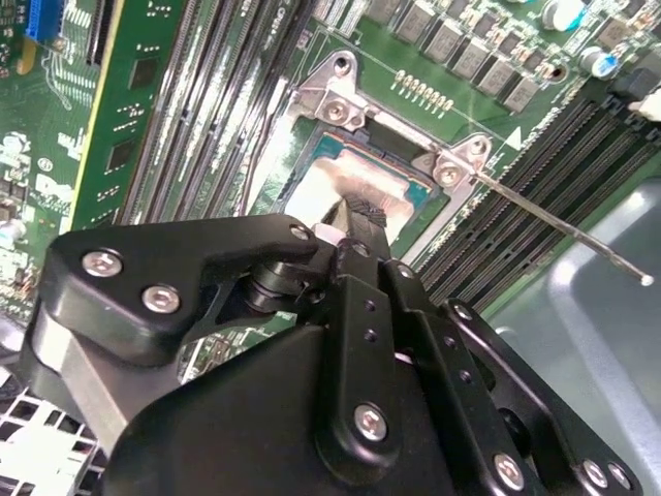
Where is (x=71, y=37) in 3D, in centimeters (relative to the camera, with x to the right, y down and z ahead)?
(-8.3, -6.7, 13.0)

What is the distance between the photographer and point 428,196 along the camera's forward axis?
0.504 ft

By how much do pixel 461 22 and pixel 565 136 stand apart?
0.06 meters

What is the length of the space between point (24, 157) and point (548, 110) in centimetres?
19.3

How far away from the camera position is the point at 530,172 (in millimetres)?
150

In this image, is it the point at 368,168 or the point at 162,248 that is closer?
the point at 162,248

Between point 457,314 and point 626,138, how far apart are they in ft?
0.29

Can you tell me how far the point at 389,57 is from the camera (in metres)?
0.13

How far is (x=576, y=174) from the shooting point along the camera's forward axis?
0.15 m

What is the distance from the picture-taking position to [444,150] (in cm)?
14.3

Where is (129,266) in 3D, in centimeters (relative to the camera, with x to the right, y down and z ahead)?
(-3.4, 0.3, 7.0)

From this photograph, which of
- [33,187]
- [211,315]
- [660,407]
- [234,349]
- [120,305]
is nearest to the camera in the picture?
[120,305]

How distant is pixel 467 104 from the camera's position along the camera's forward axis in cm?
13.8

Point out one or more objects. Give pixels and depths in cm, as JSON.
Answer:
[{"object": "cpu", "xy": [316, 186], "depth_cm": 15.0}]

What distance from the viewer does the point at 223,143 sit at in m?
0.15

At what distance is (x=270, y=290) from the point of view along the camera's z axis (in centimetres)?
10.8
